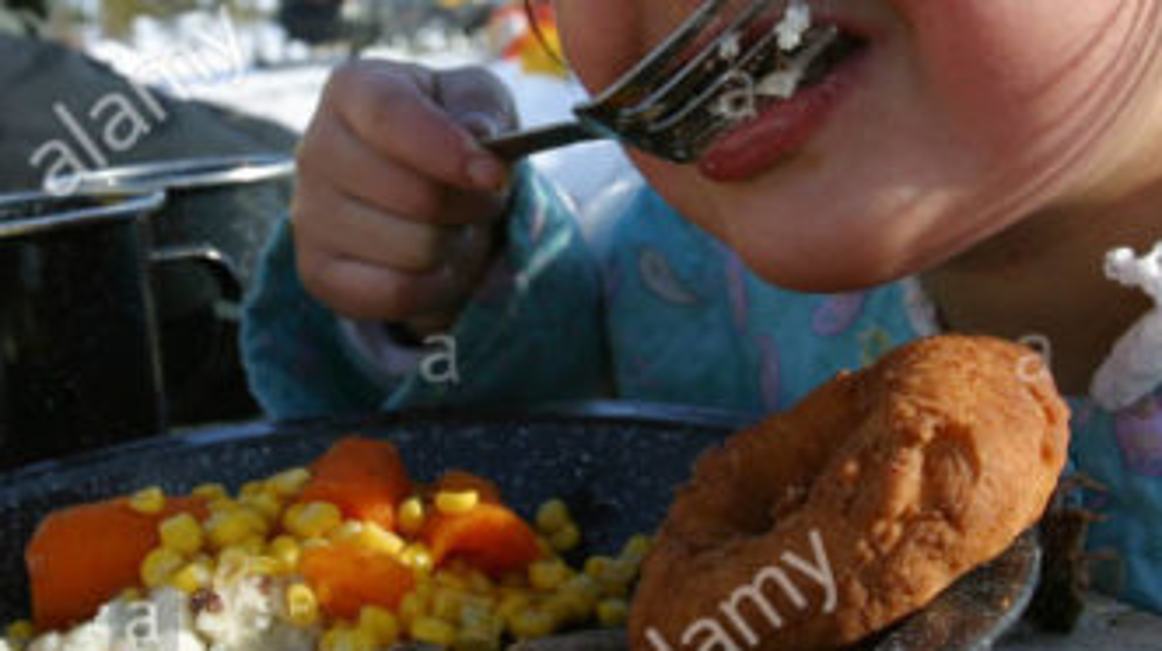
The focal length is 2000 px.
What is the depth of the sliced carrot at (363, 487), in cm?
53.1
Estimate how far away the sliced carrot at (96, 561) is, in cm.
51.6
